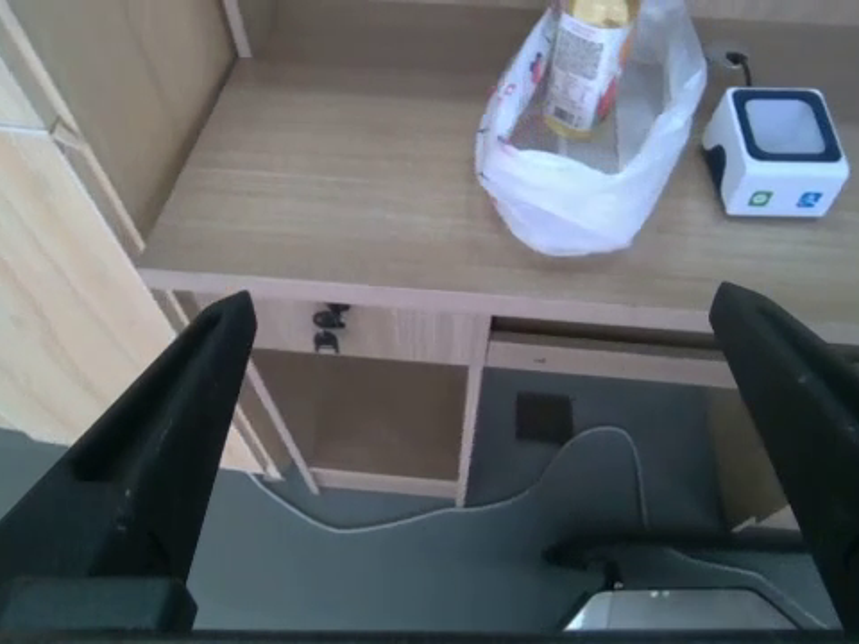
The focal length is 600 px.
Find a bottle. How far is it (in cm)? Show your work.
Location: (595, 25)
Edge pixels: (552, 61), (619, 72)
Span in pixels = sqrt((619 - 552)^2 + (72 - 61)^2) = 68 px
Physical span: about 6.5 cm
Distance = focal length * physical span / span in pixels = 600 * 6.5 / 68 = 57.4 cm
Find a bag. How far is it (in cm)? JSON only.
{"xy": [575, 208], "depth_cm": 48.9}
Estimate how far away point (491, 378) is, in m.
1.286
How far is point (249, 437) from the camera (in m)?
0.978
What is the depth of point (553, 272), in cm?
52.9
